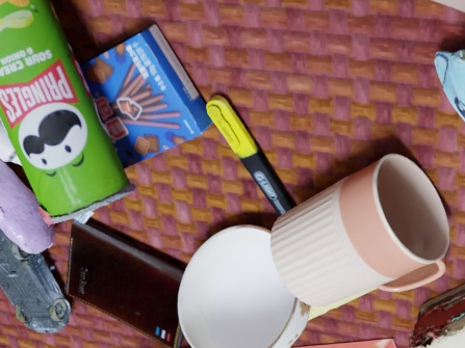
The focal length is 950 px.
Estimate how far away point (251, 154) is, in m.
0.723
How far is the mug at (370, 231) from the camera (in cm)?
70.4
